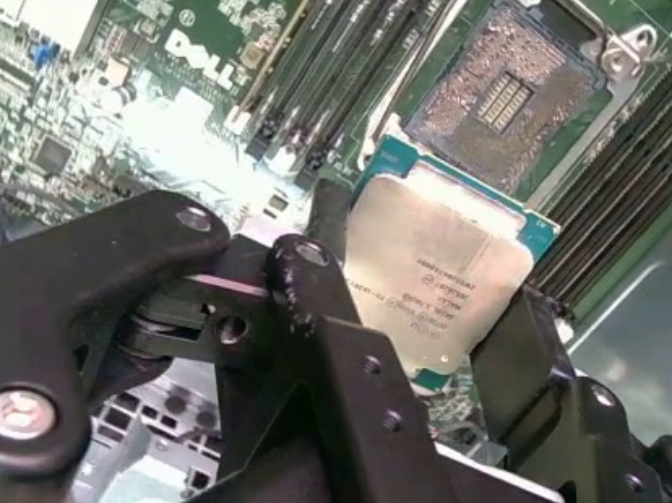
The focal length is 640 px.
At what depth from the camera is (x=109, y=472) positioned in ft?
0.73

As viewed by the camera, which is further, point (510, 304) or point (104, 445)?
point (104, 445)

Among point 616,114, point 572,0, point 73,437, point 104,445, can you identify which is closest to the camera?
point 73,437

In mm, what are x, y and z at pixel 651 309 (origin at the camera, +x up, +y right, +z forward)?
(-23, 127, 248)

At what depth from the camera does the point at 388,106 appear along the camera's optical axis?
24.4 cm

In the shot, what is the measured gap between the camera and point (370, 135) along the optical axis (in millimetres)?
250

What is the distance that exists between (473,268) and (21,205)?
0.20 meters

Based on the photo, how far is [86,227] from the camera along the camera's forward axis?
93 mm

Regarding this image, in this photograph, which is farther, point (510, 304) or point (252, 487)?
point (510, 304)

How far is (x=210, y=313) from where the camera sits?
105 mm

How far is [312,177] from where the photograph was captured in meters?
0.26

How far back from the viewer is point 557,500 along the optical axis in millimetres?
89

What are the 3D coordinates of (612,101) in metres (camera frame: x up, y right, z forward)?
(0.057, 0.105, 0.240)

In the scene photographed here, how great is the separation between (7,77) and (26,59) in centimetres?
1.1

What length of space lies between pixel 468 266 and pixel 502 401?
0.100 feet

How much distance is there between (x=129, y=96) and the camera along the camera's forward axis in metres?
0.25

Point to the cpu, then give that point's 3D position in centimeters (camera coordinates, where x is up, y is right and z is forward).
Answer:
(432, 270), at (-0.4, 2.2, 14.2)

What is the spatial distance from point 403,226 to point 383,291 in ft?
0.05

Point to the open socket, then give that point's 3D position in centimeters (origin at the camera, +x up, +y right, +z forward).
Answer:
(513, 78), at (6.4, 6.6, 23.9)
